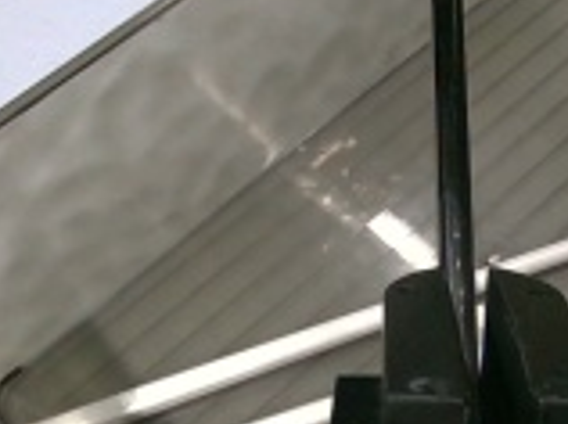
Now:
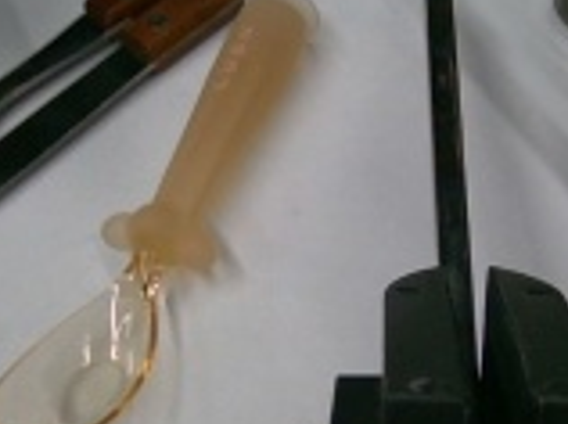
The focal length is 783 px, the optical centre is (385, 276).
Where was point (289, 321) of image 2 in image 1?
out of view
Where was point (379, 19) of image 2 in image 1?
out of view
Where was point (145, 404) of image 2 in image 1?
out of view
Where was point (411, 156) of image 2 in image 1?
out of view
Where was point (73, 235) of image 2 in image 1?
out of view
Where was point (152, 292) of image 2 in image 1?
out of view
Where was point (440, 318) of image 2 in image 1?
on the gripper
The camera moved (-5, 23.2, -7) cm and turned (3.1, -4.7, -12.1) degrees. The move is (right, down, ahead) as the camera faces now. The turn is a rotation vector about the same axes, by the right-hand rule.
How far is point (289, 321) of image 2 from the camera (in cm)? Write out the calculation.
In image 1: out of view, so can't triangulate
Depth ≈ 17.0 cm
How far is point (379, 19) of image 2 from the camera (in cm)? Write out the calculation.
In image 1: out of view, so can't triangulate
Depth ≈ 21.4 cm
